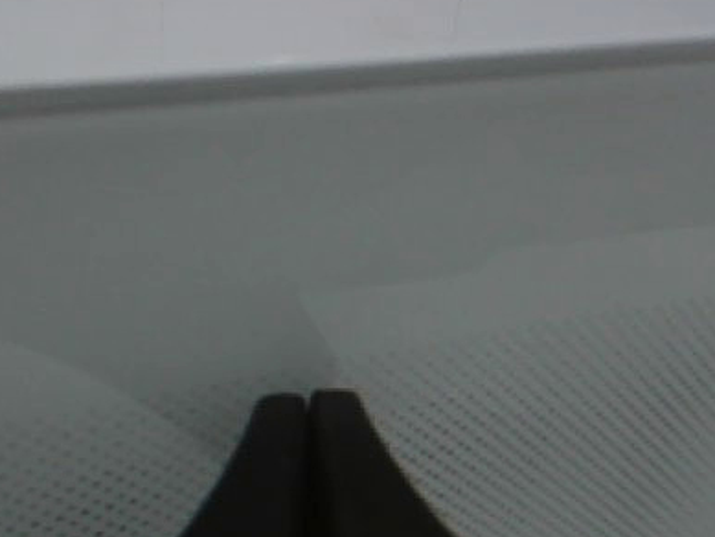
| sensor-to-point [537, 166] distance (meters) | 0.12 |
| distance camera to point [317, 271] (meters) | 0.12 |
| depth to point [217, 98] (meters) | 0.10 |
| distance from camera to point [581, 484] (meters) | 0.16 |
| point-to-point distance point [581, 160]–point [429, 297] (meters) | 0.03 |
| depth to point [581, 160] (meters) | 0.12 |
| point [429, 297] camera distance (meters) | 0.12 |
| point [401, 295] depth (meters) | 0.12 |
